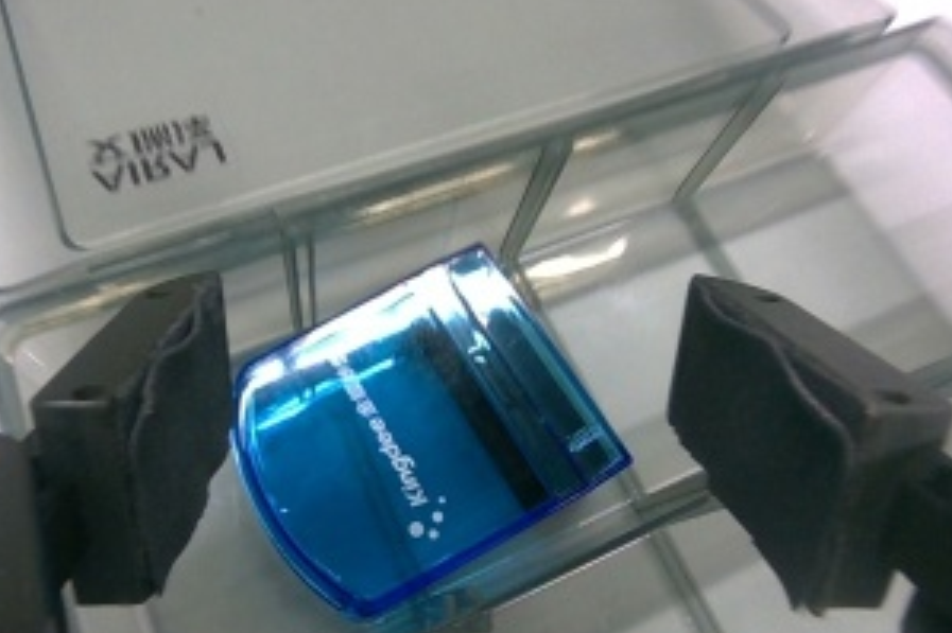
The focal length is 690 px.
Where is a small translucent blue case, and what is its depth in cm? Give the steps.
Location: (415, 431)
Edge pixels: (264, 523), (551, 346)
Apparent size = √((551 - 264)² + (523 - 346)²) = 337 px
Real size ≈ 5.8 cm
Depth = focal length · real size / apparent size = 690 · 5.8 / 337 = 11.9 cm
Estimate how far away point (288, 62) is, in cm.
17.5
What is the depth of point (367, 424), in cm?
11.6
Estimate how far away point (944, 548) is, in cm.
6.6
